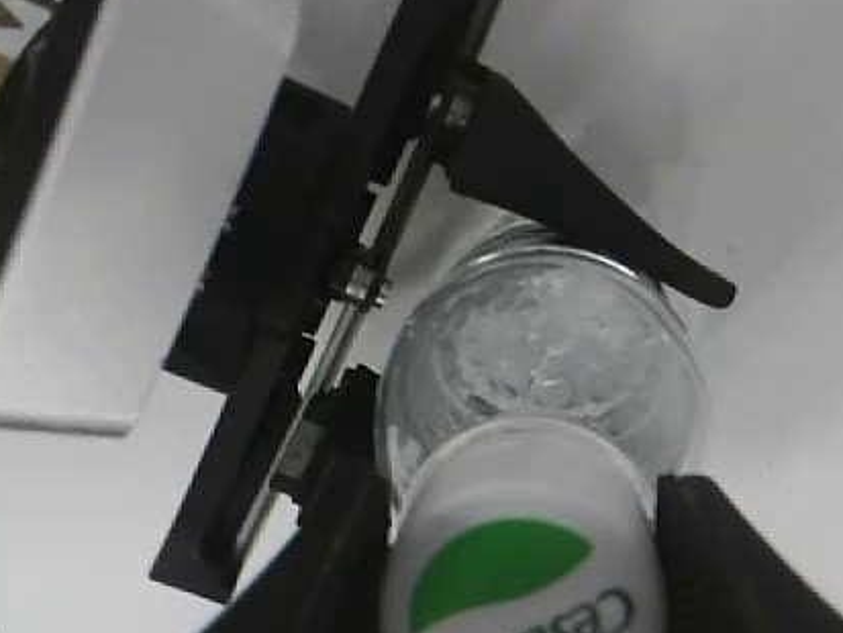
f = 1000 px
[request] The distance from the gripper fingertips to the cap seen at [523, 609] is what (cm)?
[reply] Approximately 1.7 cm.
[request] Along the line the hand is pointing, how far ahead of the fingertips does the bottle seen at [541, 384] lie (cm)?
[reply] Approximately 4.9 cm.
